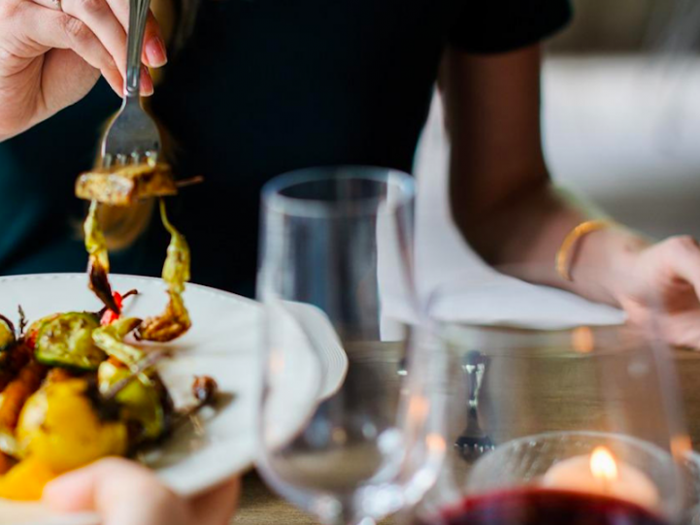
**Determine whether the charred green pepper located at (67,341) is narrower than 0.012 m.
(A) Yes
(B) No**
(B)

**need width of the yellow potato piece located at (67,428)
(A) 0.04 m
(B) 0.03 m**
(A)

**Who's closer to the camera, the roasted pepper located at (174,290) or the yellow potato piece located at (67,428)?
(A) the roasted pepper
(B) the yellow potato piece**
(B)

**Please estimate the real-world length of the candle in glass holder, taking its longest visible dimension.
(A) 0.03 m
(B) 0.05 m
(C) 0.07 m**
(B)

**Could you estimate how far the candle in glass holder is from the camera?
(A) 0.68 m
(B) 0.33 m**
(A)

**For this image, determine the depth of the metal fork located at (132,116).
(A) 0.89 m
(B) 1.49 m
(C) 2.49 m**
(A)

